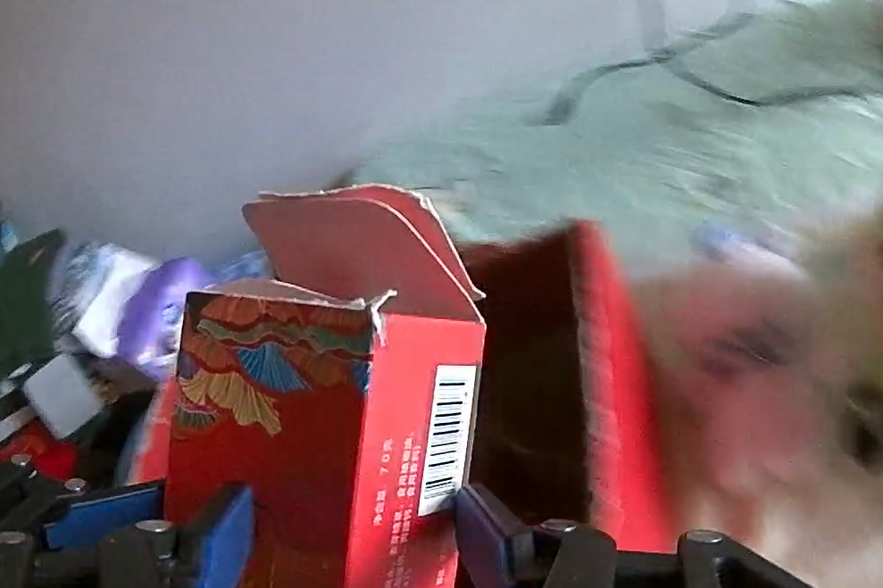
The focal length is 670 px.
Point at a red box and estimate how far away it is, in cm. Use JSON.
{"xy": [327, 387], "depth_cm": 12.2}
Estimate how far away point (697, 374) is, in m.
0.31
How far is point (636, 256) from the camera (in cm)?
43.3
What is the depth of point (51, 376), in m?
0.68
